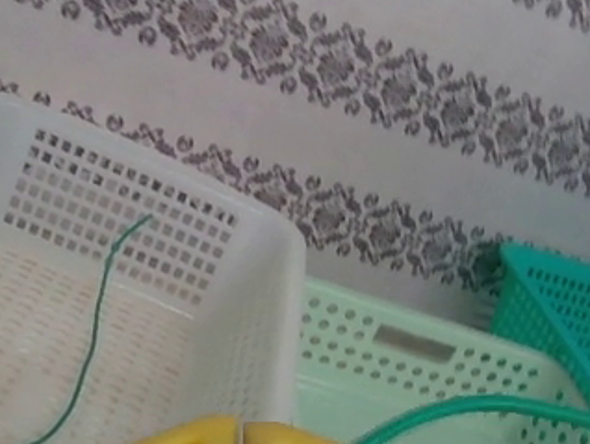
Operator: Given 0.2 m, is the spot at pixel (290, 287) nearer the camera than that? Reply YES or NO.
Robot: NO
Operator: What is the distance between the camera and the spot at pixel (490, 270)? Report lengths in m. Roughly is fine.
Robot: 0.74
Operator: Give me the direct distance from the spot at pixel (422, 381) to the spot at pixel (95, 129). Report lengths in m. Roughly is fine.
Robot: 0.32
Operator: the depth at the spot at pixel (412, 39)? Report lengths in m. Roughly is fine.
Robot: 0.59
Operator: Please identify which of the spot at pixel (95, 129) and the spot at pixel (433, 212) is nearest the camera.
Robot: spot at pixel (95, 129)
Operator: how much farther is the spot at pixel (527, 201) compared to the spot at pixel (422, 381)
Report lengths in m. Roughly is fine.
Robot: 0.12
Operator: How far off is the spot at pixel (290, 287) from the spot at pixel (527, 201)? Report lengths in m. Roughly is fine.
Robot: 0.32
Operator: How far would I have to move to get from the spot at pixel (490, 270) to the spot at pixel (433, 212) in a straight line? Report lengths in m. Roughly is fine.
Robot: 0.10
